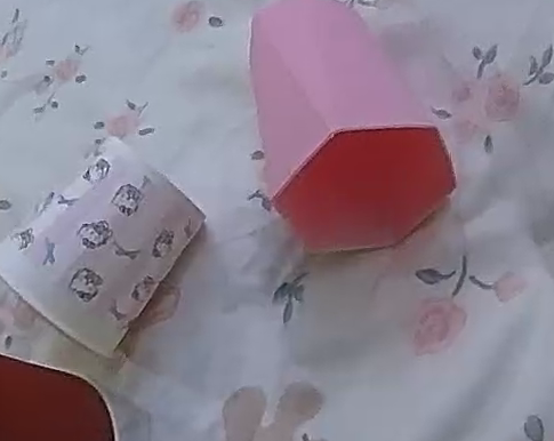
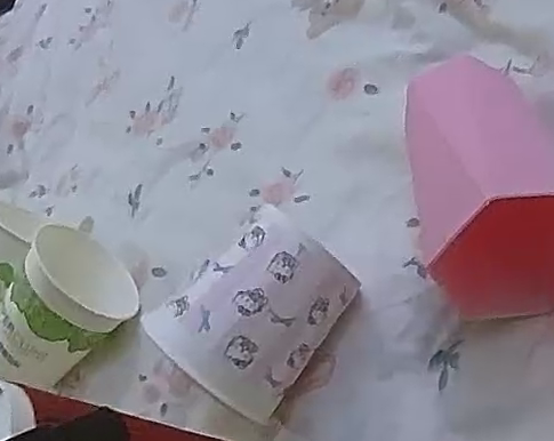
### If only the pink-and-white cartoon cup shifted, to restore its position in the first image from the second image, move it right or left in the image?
left

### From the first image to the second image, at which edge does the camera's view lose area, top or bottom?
bottom

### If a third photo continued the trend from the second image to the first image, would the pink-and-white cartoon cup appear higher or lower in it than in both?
higher

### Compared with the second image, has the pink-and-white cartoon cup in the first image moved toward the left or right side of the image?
left

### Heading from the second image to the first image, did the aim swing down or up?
down

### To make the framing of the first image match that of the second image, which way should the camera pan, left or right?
left

